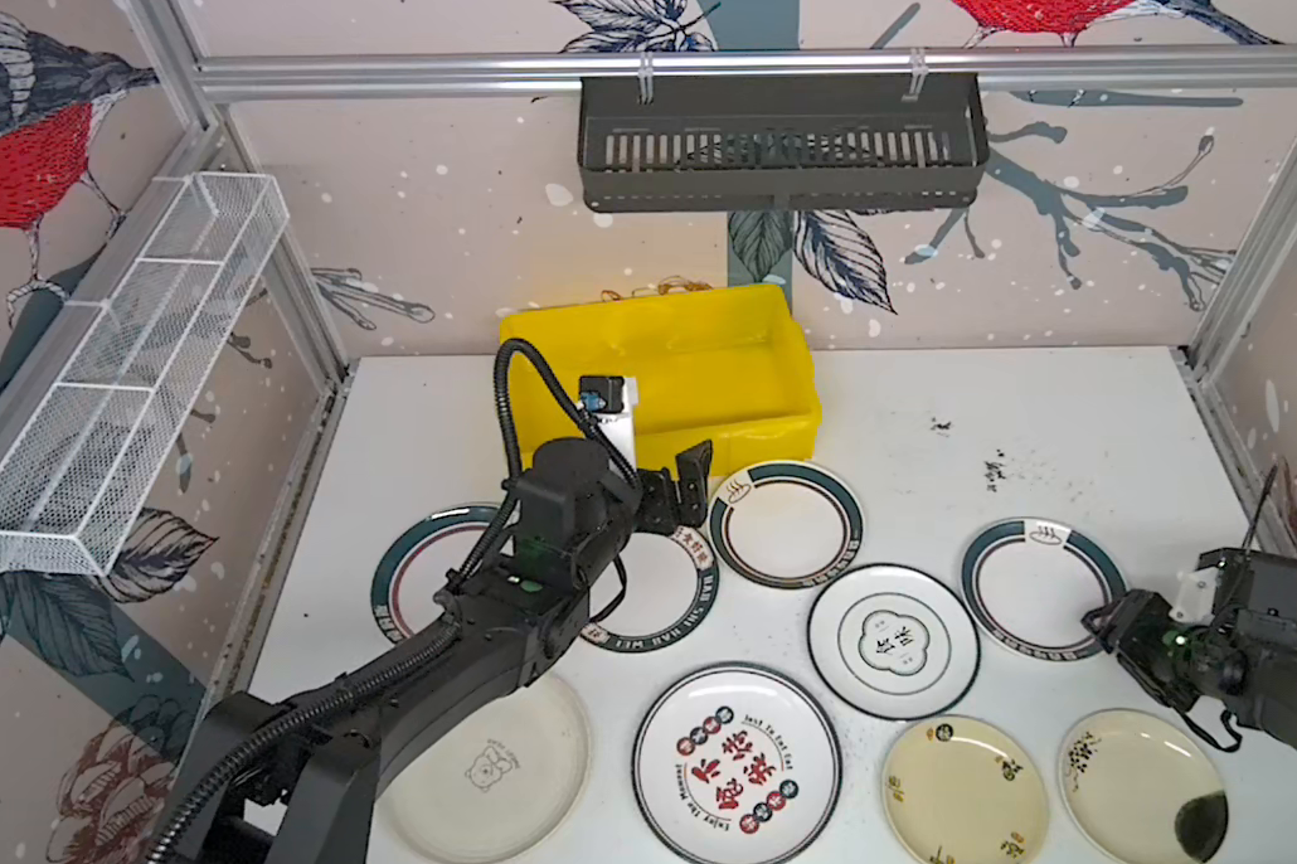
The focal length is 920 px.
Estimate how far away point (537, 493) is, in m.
0.654
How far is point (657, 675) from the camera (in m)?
0.945
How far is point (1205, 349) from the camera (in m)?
1.258
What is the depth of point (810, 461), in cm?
112.3
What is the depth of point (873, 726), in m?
0.912
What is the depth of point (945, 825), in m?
0.836
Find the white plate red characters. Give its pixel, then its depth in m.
(737, 767), 0.880 m
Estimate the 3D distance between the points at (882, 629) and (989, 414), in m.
0.366
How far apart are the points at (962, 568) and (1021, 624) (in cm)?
8.4
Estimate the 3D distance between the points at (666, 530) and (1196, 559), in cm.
51.9
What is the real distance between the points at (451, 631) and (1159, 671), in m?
0.618
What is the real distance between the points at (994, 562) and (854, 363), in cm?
35.3
